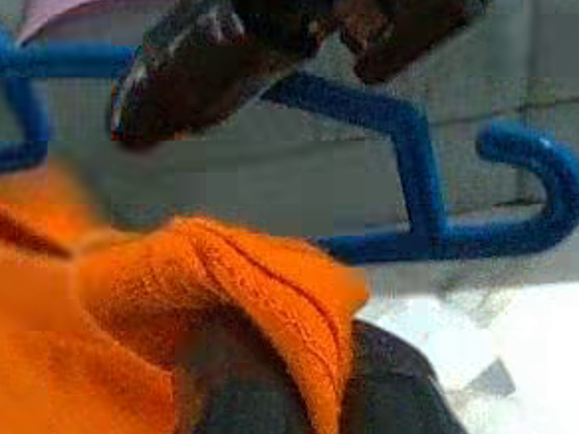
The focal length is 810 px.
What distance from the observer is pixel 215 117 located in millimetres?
216

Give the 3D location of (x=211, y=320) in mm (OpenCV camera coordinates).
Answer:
(-8, 11, 81)

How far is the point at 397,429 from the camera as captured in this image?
0.064m

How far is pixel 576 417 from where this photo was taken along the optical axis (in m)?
0.901

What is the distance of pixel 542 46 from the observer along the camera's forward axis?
2.831 ft

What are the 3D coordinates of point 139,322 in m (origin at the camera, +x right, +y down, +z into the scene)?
(-0.018, 0.013, 0.094)

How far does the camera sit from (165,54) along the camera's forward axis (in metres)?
0.203

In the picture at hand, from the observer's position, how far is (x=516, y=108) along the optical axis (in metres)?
0.928

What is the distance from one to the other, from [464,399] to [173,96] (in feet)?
2.650

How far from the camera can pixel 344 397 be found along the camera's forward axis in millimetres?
70

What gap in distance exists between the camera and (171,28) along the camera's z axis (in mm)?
201

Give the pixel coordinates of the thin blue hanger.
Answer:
[421,177]

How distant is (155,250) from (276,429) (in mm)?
30
